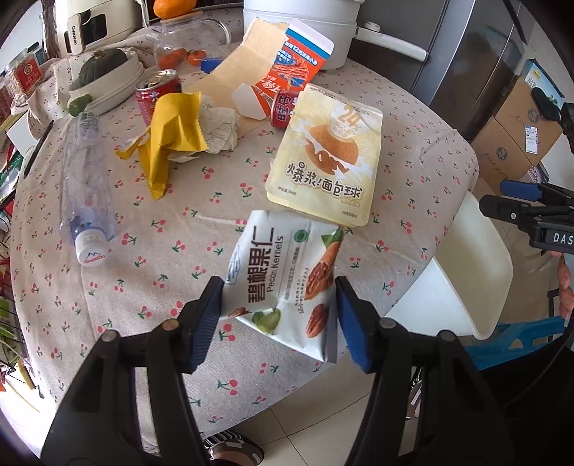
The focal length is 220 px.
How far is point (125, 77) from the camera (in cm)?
24.4
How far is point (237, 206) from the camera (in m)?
0.199
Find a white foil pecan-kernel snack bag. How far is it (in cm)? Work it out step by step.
Location: (287, 276)
Endpoints: (229, 263), (335, 295)
Size in pixels = sqrt((335 - 229)**2 + (295 - 263)**2) = 111 px
Actual size ~ 5.6 cm
Depth = focal length * actual size / size in pixels = 220 * 5.6 / 111 = 11.1 cm
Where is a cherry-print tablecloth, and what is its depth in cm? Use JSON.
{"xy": [161, 272], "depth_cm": 16.2}
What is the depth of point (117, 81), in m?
0.233
